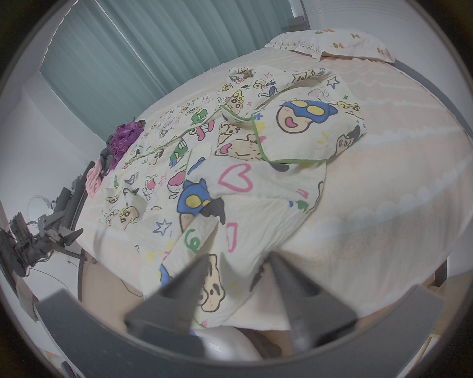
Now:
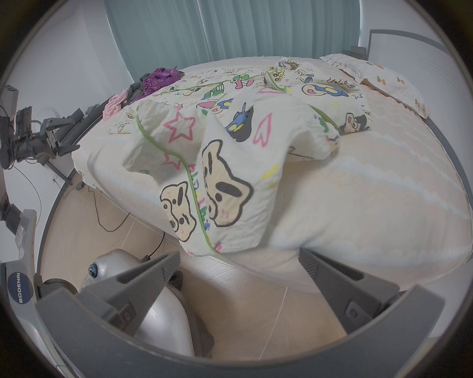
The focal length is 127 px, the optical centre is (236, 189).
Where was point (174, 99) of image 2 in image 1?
[143, 170]
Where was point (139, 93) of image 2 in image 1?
[111, 158]
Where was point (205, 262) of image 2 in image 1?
hidden
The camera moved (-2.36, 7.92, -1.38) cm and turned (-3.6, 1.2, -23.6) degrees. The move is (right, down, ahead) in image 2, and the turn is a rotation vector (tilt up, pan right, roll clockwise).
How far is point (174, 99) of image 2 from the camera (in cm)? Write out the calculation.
In image 1: (143, 170)
Lens distortion: too large to triangulate
Depth ≈ 24.8 cm
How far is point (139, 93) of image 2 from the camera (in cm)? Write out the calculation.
In image 1: (111, 158)
Lens distortion: too large to triangulate
Depth ≈ 53.0 cm
